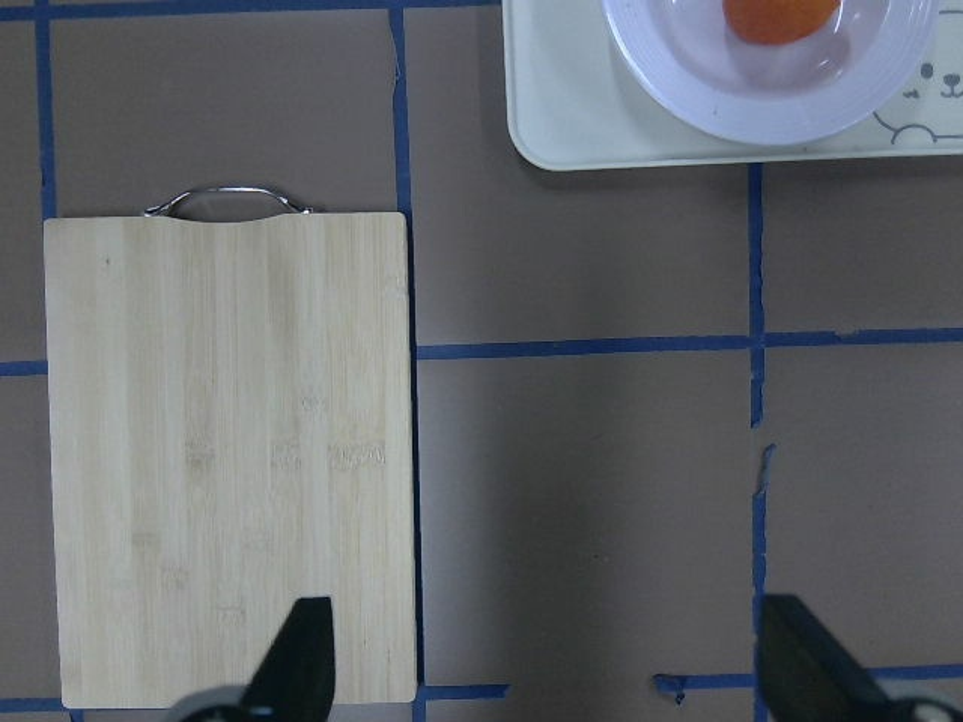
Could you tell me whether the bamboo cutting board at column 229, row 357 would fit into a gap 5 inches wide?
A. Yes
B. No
B. No
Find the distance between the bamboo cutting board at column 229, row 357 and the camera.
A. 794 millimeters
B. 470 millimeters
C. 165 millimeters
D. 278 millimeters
B. 470 millimeters
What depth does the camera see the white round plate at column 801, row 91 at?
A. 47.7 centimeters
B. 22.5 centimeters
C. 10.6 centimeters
A. 47.7 centimeters
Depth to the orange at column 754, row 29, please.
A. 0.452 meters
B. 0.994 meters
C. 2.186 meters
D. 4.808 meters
A. 0.452 meters
